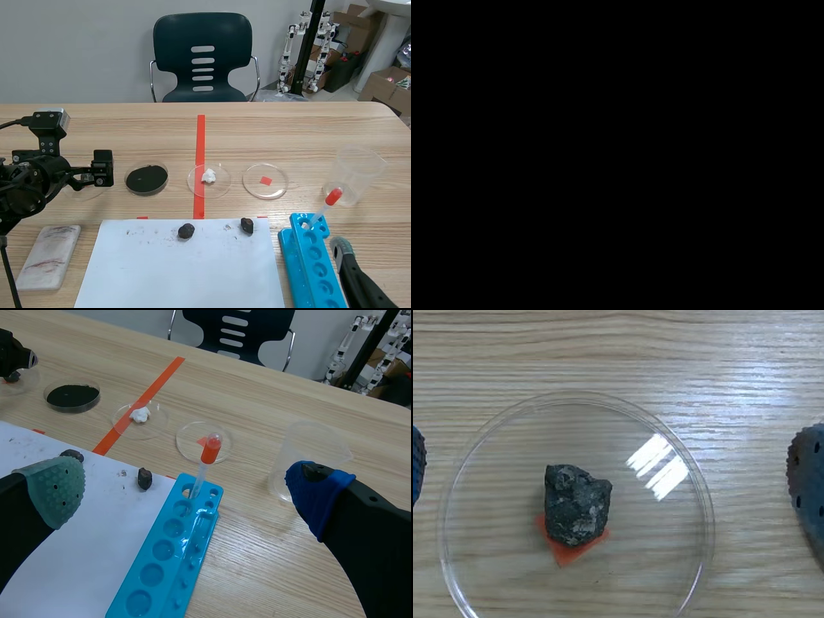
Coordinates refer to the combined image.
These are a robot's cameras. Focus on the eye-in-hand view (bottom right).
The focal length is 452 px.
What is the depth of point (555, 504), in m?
0.147
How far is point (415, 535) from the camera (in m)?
0.163
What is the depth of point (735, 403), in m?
0.177
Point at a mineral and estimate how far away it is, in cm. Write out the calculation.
Pixel: (577, 506)
Opposite edges: (544, 504), (609, 507)
Span in the image = √((609 − 544)² + (507 − 504)²) = 65 px
Real span ≈ 2.2 cm
Depth = focal length × real span ÷ span in the image = 452 × 2.2 ÷ 65 = 15.3 cm
